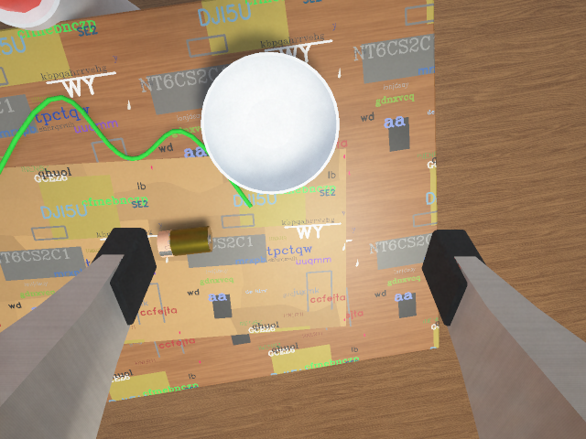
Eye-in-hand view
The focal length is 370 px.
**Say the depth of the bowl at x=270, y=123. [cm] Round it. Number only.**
43

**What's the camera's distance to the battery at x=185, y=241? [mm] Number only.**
441

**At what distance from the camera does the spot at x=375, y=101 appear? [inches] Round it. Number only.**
17

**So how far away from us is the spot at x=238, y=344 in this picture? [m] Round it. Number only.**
0.53

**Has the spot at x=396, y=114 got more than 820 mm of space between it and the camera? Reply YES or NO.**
NO

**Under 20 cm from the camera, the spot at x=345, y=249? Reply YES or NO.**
NO

